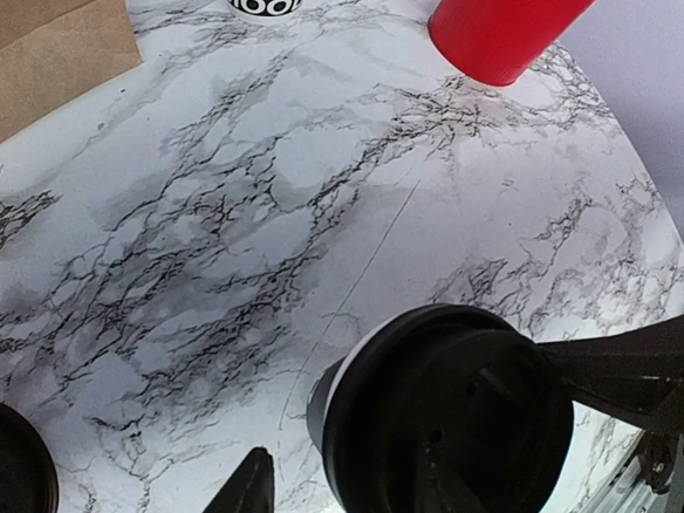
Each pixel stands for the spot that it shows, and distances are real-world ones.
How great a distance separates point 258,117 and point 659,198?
46.3 centimetres

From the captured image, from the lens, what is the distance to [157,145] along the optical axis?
0.746 ft

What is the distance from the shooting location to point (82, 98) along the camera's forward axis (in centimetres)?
22.1

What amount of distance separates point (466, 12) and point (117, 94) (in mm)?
281

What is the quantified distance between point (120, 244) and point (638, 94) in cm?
58.8

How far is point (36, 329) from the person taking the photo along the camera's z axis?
0.581ft

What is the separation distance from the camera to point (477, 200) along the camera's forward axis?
28.1cm

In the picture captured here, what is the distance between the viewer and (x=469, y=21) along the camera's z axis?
0.282 m

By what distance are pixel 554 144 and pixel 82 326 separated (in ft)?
1.325

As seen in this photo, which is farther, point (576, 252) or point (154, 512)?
point (576, 252)

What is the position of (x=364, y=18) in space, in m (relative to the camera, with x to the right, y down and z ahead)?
(0.021, -0.213, 0.311)

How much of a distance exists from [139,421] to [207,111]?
0.196m

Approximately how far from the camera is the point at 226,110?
9.74 inches

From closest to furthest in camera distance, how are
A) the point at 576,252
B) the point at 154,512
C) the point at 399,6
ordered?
the point at 154,512
the point at 576,252
the point at 399,6

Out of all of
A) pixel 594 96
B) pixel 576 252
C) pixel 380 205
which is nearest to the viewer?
pixel 380 205

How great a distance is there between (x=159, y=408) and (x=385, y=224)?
17.6 cm

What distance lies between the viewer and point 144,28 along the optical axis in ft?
0.820

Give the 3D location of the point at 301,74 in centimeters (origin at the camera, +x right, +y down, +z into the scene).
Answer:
(-3.0, -13.5, 27.2)

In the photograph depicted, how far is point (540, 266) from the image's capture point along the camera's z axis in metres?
0.282

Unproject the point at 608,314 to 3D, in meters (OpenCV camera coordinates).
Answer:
(0.234, 0.051, 0.292)

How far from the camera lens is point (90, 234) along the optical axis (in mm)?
201

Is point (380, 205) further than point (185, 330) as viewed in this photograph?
Yes

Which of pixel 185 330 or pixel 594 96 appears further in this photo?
pixel 594 96
